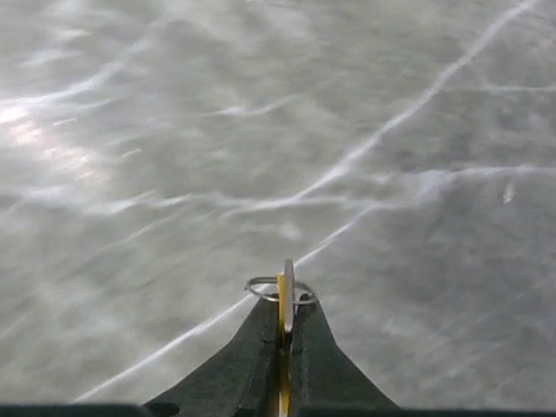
What distance is point (439, 234) from the camera at? Answer in cm.
Answer: 20.9
Depth estimate for point (337, 42), please. Answer in cm.
Answer: 19.2
Estimate how far from the lens point (477, 117) is. Answer in cm.
Answer: 19.6
So how far is point (157, 374) from point (337, 42)? Answer in cm.
Answer: 15.1
